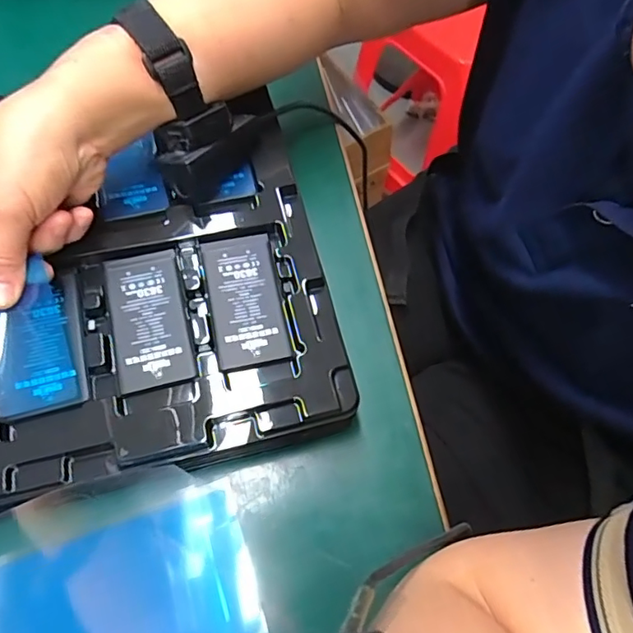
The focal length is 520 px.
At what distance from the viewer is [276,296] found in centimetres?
32.4

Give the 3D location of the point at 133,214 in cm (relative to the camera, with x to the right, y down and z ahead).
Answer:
(-12.1, -6.7, 34.7)

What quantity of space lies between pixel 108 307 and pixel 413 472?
21.3cm

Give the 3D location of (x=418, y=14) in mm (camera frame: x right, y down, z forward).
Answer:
(69, -204, 347)

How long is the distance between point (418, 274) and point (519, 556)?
1.079 feet

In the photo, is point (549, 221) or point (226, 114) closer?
point (549, 221)

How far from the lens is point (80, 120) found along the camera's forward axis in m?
0.281

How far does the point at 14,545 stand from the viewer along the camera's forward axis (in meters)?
0.296

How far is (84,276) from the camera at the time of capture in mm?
323

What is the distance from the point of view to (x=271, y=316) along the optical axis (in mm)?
318

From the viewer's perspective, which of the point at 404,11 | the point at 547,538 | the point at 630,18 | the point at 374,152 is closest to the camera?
the point at 630,18

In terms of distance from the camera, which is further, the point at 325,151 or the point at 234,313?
the point at 325,151

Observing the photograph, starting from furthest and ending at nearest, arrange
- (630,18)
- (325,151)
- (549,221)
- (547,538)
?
(325,151)
(549,221)
(547,538)
(630,18)

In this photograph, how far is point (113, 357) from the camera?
0.304 metres

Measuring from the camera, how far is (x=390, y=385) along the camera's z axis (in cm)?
35.2

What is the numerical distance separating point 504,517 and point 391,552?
18.6 cm

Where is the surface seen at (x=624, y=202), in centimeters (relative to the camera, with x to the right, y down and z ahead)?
(14.2, -5.2, 23.5)

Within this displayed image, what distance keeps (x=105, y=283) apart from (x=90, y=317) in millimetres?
24

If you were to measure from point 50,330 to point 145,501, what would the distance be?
0.114 meters

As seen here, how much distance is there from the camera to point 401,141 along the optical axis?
4.676ft

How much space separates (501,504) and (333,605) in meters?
0.220

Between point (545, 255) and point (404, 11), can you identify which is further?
point (404, 11)

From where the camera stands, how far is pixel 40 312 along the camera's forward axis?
12.22 inches
